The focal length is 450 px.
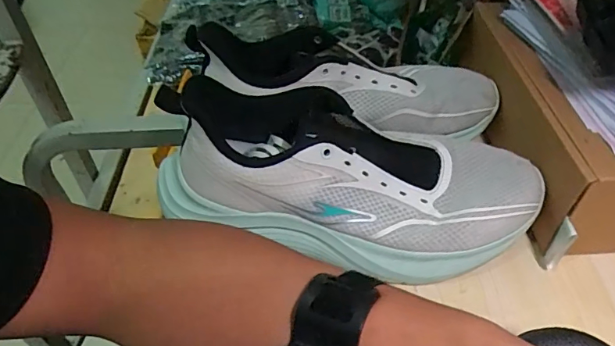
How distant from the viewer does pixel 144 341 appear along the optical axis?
263mm

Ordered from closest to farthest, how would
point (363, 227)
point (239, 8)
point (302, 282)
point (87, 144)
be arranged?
point (302, 282), point (363, 227), point (87, 144), point (239, 8)

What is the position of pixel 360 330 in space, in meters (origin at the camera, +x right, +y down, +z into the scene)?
(0.027, 0.079, 0.223)

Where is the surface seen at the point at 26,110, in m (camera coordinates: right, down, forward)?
(-0.431, -0.096, 0.714)

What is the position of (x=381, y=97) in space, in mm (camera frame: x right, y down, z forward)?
(63, -64, 377)

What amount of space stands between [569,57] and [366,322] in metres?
0.28

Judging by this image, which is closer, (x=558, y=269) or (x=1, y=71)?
(x=558, y=269)

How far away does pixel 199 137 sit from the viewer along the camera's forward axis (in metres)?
0.30

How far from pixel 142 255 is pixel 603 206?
0.31 m

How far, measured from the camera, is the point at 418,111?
38.0cm

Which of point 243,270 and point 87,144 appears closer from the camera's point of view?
point 243,270

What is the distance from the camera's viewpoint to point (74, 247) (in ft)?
0.84

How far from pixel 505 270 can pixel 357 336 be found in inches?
6.63

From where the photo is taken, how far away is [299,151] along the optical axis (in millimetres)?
291

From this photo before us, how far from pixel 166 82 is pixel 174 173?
708mm

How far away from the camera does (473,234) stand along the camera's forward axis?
1.002ft

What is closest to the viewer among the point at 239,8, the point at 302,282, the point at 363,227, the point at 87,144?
the point at 302,282

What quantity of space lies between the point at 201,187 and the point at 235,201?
2.5 cm

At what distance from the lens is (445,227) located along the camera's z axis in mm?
308

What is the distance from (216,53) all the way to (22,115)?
512mm

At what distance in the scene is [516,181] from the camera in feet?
1.05

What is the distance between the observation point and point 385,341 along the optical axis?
217mm

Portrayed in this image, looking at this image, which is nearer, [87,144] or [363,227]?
[363,227]
